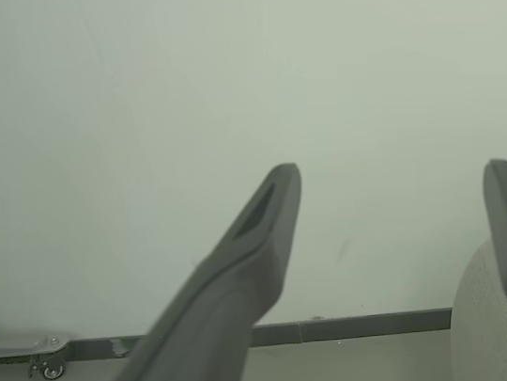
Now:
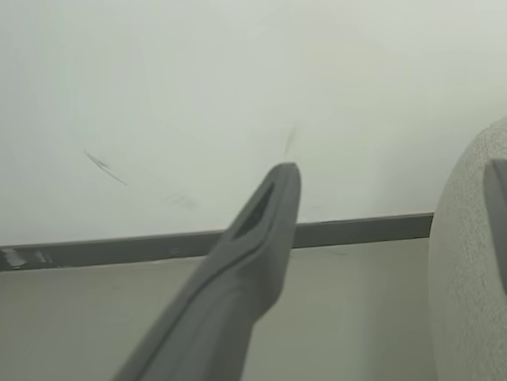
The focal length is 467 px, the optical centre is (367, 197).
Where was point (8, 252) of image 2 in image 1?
[115, 342]
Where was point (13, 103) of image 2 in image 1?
[141, 227]
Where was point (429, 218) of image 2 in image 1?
[450, 311]
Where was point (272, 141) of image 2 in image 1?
[328, 252]
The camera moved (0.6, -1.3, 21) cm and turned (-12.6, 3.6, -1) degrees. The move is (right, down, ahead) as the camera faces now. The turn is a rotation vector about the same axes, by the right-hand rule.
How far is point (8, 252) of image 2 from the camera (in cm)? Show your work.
In image 1: (115, 342)
Lens distortion: small
Without the rotation = (115, 342) rotated by (12.6, -3.6, 1) degrees = (86, 234)
Shift in x = 86 - 8 = 78 px
Pixels from centre = 86 - 367 = -281 px
Depth = (focal length * move right - pixels from centre * move ahead) / shift = (467 * 0.6 - (-281) * 21) / 78 = (280.2 - (-5901)) / 78 = 6181.2 / 78 = 79.2 cm
